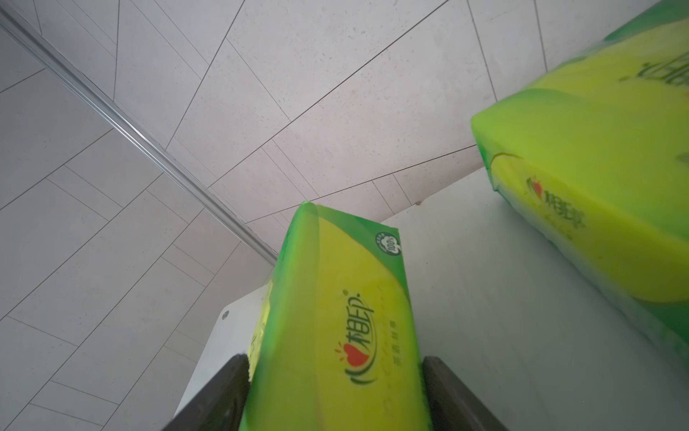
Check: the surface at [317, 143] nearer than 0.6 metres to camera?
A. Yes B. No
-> A.
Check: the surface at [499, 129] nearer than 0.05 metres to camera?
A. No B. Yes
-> A.
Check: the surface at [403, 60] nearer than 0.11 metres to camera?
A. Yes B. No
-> B.
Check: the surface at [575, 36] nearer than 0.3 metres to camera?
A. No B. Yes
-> B.
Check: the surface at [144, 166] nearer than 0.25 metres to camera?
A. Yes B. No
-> B.
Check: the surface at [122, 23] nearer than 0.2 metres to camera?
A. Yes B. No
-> B.
